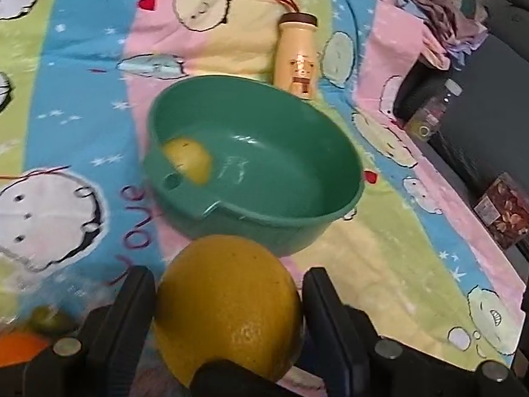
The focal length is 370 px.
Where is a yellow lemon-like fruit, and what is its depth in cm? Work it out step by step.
Position in the image: (187, 154)
Opposite edges: (170, 139), (209, 175)
Apparent size = √((209 - 170)² + (175 - 139)²) = 53 px
Actual size ≈ 4.8 cm
Distance from the camera = focal length · actual size / apparent size = 370 · 4.8 / 53 = 33.5 cm
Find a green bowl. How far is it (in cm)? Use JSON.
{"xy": [288, 173], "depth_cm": 42.7}
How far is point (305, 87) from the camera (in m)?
0.56
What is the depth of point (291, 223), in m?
0.26
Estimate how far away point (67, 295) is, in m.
0.24
